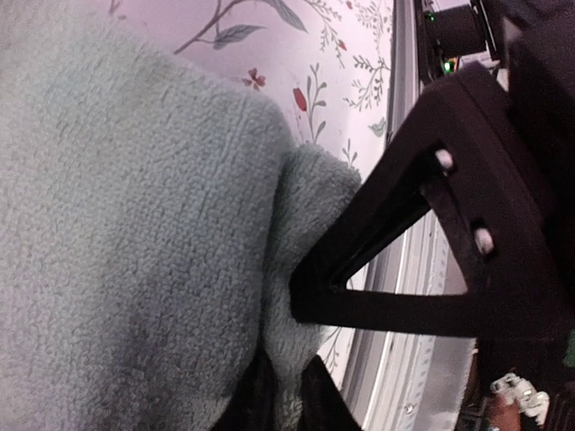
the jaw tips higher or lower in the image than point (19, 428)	higher
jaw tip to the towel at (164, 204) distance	65 millimetres
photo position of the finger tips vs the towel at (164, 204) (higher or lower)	lower
